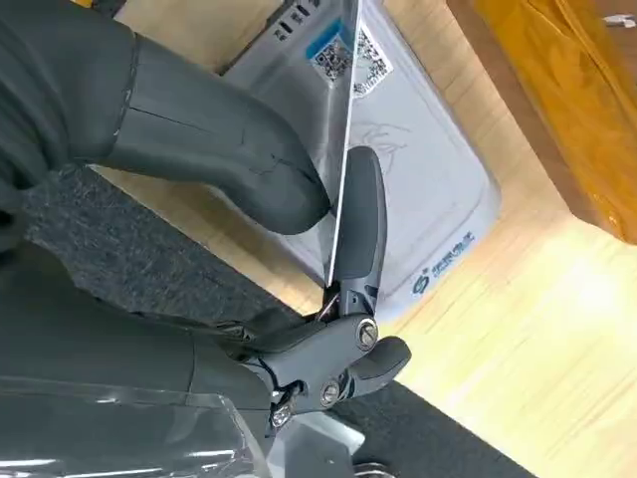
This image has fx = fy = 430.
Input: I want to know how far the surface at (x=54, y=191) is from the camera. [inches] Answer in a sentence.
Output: The surface at (x=54, y=191) appears at a camera distance of 31.8in.
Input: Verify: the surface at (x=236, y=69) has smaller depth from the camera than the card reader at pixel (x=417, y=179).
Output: Yes.
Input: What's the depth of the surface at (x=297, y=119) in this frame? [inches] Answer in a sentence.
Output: The camera is separated from the surface at (x=297, y=119) by 6.0in.
